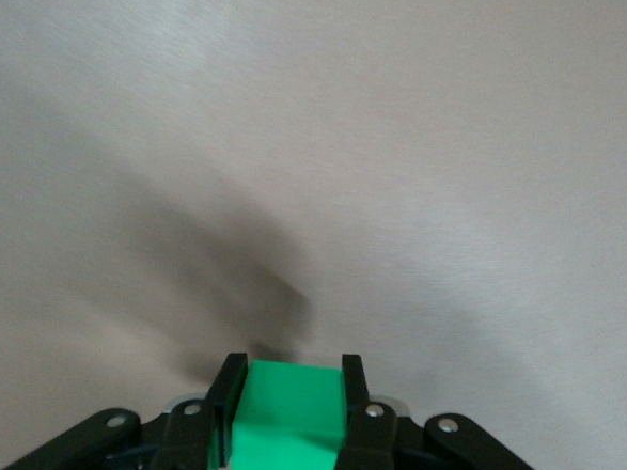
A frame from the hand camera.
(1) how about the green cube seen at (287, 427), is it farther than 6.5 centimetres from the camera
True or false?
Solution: true
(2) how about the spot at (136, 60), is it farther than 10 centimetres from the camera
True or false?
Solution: true
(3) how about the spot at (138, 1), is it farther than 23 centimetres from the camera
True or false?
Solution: false
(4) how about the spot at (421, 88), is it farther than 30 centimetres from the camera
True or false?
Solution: false
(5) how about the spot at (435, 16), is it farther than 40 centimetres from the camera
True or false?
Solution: false
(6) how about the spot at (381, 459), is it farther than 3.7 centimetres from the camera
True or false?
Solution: true
